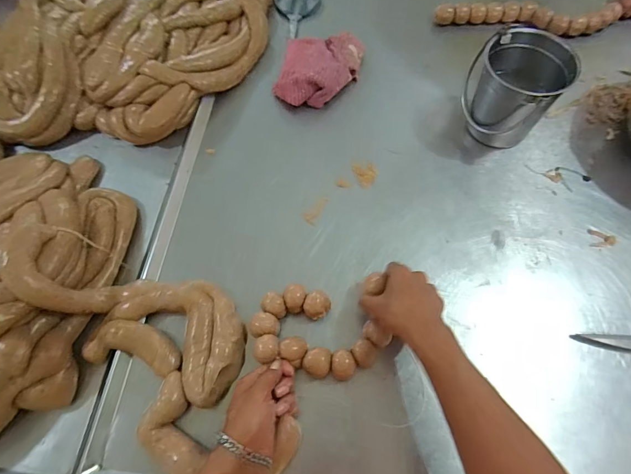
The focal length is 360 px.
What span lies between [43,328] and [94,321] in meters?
0.058

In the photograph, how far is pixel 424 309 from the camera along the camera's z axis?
39.8 centimetres

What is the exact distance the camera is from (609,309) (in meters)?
0.481

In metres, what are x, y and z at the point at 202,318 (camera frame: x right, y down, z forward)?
(-0.151, 0.110, 0.493)

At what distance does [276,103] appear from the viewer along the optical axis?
2.215 feet

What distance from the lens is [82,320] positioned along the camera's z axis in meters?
0.525

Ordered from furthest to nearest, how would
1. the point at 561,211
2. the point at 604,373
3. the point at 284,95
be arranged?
1. the point at 284,95
2. the point at 561,211
3. the point at 604,373

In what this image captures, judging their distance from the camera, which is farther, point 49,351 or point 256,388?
point 49,351

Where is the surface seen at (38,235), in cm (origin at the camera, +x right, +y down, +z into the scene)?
(-35.8, -0.2, 48.4)

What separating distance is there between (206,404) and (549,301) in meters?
0.482

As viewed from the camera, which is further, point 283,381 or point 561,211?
point 561,211

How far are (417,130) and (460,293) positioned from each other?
0.297m

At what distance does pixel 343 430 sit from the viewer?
1.581 feet

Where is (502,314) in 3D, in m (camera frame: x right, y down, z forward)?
(0.265, 0.109, 0.500)

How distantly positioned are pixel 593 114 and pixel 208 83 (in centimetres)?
68.4

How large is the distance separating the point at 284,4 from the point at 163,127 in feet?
1.280

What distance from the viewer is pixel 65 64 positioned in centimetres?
66.2

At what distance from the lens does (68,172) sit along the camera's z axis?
0.618 m

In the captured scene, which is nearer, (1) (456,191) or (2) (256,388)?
(2) (256,388)

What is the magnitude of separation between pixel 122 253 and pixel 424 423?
495 millimetres

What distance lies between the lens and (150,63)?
63.0 cm

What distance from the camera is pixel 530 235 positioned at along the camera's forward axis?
54.1cm

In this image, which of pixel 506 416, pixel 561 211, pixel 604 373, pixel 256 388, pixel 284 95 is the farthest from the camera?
pixel 284 95
